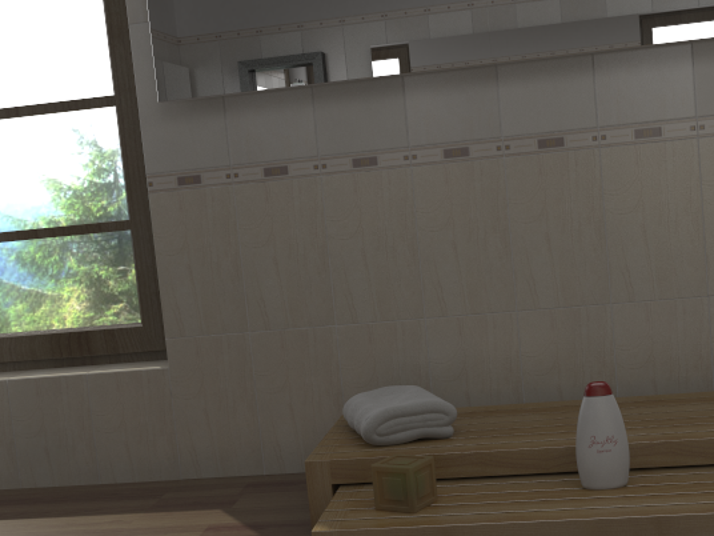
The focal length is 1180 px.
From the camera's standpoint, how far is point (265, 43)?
3.86 metres

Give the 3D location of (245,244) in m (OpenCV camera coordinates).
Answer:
(-0.38, -0.08, 4.01)

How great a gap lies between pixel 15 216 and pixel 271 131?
107 cm

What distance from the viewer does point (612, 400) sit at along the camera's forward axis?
2.98 m

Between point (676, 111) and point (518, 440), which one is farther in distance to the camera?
point (676, 111)

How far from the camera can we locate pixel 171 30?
12.8 feet

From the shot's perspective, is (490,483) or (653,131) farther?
(653,131)

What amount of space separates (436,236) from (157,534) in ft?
4.29

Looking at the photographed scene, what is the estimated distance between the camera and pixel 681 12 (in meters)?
3.65

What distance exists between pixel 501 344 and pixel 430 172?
612mm

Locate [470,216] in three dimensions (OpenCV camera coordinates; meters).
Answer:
(0.37, -0.17, 3.88)

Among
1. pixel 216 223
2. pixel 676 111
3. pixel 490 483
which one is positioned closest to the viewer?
pixel 490 483

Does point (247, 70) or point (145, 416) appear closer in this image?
point (247, 70)

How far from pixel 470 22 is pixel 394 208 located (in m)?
0.64

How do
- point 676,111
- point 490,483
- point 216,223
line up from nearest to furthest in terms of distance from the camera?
point 490,483 < point 676,111 < point 216,223

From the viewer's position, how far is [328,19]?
3815mm

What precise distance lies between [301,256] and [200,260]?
354 mm

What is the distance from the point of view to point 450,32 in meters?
3.76

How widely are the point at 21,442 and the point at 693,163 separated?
2495mm

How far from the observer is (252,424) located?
4.06m

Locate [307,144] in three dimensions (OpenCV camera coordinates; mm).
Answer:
(-166, -409, 3946)

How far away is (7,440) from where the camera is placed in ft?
13.8

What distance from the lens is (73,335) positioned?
430 cm
